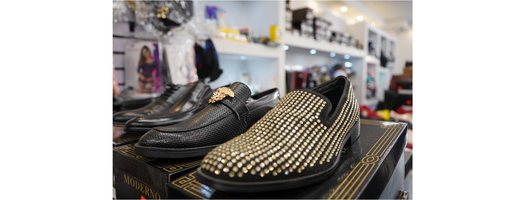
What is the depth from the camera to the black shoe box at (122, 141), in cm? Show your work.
Edges: (116, 124), (116, 199)
Real span across the line of sight ≈ 17.8 cm
Span in the image = 199 - 124 = 75 px
Focal length ≈ 260 px
Depth = focal length · real span / span in the image = 260 · 17.8 / 75 = 61.7 cm
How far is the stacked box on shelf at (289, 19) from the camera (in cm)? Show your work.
Edges: (288, 8), (289, 31)
Real span across the line of sight ≈ 20.5 cm
Span in the image = √((289 - 288)² + (31 - 8)²) = 23 px
Depth = focal length · real span / span in the image = 260 · 20.5 / 23 = 231.7 cm
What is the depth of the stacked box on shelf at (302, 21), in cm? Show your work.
Edges: (302, 7), (302, 34)
Real span across the line of sight ≈ 27.5 cm
Span in the image = 34 - 7 = 27 px
Depth = focal length · real span / span in the image = 260 · 27.5 / 27 = 264.8 cm
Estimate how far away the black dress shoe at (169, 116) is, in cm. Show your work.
Edges: (125, 131), (208, 84)
Real span across the line of sight ≈ 22.5 cm
Span in the image = √((208 - 125)² + (131 - 84)²) = 95 px
Depth = focal length · real span / span in the image = 260 · 22.5 / 95 = 61.6 cm
